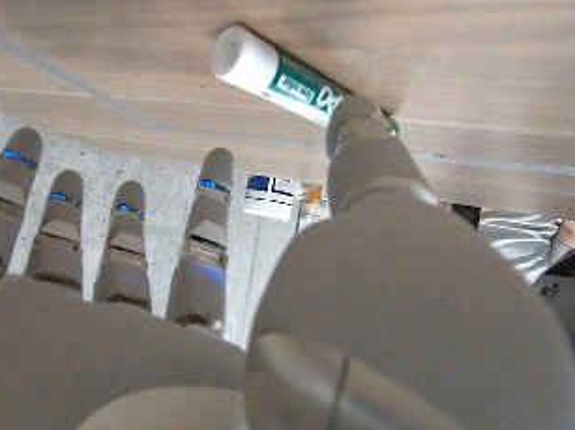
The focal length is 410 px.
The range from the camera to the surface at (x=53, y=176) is 52.4 centimetres.
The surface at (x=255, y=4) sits 13.3 centimetres from the camera.
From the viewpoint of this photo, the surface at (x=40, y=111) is 36.9 centimetres away.
